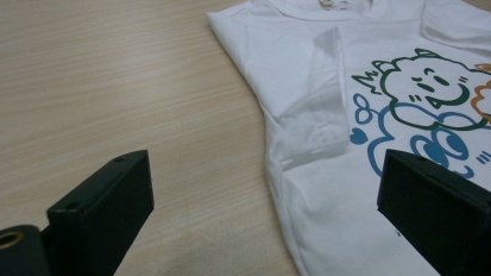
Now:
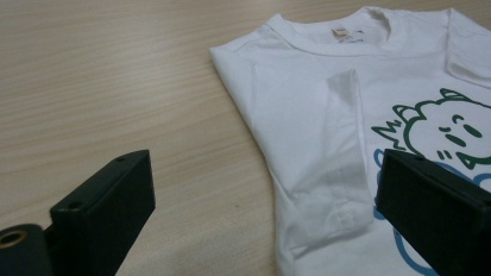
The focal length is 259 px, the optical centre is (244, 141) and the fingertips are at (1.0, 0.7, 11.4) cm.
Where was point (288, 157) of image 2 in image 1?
[277, 95]
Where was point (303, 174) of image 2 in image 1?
[290, 104]
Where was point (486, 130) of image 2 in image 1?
[453, 80]
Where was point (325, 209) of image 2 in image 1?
[308, 130]
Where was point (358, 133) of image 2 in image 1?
[339, 78]
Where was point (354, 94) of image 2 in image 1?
[337, 49]
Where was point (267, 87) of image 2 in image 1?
[259, 44]
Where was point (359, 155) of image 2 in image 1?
[338, 90]
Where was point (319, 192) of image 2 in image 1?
[303, 116]
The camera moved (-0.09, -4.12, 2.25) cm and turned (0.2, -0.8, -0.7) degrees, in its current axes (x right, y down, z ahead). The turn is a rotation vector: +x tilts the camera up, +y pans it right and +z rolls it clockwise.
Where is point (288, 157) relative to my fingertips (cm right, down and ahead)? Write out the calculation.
In image 1: (277, 95)
Lens distortion: small
Without the rotation = (277, 95) rotated by (-0.2, 0.8, 0.7) degrees = (281, 96)
Disparity in y = 96 - 157 = -61 px
Pixels from centre = 96 - 141 = -45 px
Depth = (focal length * move down - pixels from centre * move ahead) / disparity = (259 * (-4.12) - (-45) * 2.25) / (-61) = (-1067.08 - (-101.25)) / (-61) = -965.83 / (-61) = 15.8 cm
Right of the camera = (x - centre x) * depth / focal length = (288 - 244) * 15.8 / 259 = 2.7 cm
Down from the camera = (y - centre y) * depth / focal length = (157 - 141) * 15.8 / 259 = 1.0 cm
From the fingertips = (right, down, depth) - fingertips = (2.7, 1.0, 15.8) - (1.0, 0.7, 11.4) = (1.7, 0.3, 4.4) cm
If I closed now, would that point be between the fingertips? no
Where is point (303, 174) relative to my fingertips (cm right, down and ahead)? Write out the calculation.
In image 1: (290, 104)
Lens distortion: small
Without the rotation = (290, 104) rotated by (-0.2, 0.8, 0.7) degrees = (294, 105)
Disparity in y = 105 - 174 = -69 px
Pixels from centre = 105 - 141 = -36 px
Depth = (focal length * move down - pixels from centre * move ahead) / disparity = (259 * (-4.12) - (-36) * 2.25) / (-69) = (-1067.08 - (-81)) / (-69) = -986.08 / (-69) = 14.3 cm
Right of the camera = (x - centre x) * depth / focal length = (303 - 244) * 14.3 / 259 = 3.3 cm
Down from the camera = (y - centre y) * depth / focal length = (174 - 141) * 14.3 / 259 = 1.8 cm
From the fingertips = (right, down, depth) - fingertips = (3.3, 1.8, 14.3) - (1.0, 0.7, 11.4) = (2.3, 1.1, 2.9) cm
If I closed now, would that point be between the fingertips? no
